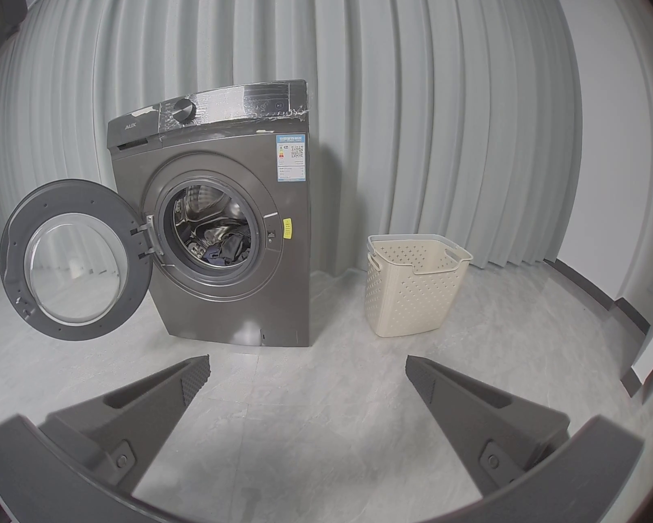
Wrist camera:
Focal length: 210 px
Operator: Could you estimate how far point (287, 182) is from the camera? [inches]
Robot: About 19.0in.
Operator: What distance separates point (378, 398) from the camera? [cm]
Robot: Roughly 60.5cm from the viewpoint.
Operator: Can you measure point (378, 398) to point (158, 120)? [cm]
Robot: Straight line: 102.2cm.
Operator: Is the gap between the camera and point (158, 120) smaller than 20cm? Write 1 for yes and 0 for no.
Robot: 0
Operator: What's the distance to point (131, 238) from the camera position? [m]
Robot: About 0.447m.
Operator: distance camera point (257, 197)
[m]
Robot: I'd say 0.503m.
